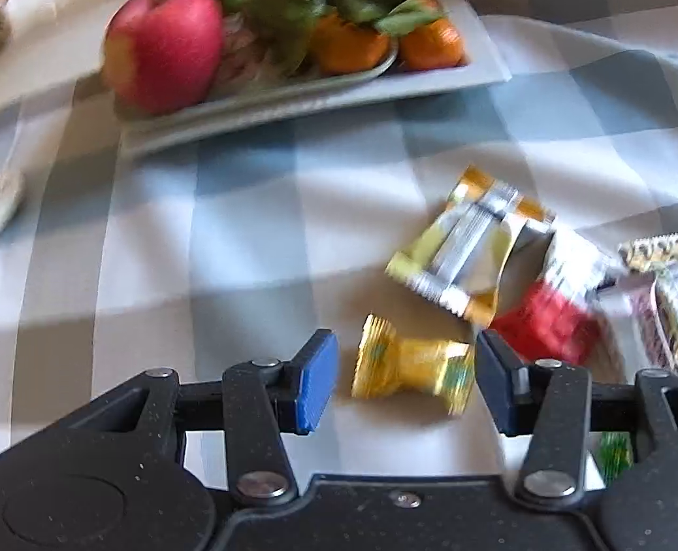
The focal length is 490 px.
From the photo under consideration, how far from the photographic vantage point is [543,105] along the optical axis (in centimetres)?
27.2

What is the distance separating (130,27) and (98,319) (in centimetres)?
15.6

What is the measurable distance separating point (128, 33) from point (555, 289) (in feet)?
0.81

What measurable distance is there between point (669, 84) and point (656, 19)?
0.08 metres

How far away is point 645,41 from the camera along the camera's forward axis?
10.96 inches

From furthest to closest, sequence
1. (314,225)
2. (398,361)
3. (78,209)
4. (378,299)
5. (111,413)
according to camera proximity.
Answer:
(78,209), (314,225), (378,299), (398,361), (111,413)

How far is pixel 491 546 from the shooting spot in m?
0.05

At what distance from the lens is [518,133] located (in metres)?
0.26

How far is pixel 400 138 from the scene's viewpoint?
0.881ft

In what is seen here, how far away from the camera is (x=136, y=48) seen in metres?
0.22

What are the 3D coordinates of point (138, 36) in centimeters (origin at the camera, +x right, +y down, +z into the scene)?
(-10.8, -11.8, 21.5)

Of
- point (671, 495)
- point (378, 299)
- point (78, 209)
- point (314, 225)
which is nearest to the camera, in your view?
point (671, 495)

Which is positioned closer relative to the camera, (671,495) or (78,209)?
(671,495)

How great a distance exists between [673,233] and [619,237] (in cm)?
3.4

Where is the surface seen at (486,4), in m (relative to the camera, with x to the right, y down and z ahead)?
(0.107, -0.204, 0.315)

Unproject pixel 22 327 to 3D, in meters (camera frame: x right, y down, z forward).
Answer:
(-0.194, 0.036, 0.250)

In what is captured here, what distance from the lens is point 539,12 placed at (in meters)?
0.30

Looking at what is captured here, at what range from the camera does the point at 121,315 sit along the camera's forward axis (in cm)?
24.4

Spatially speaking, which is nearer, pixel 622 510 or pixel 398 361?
pixel 622 510

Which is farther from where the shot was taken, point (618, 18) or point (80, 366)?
point (618, 18)

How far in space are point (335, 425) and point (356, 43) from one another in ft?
0.65

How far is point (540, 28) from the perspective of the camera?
0.29 meters

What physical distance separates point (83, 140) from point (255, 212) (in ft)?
0.55
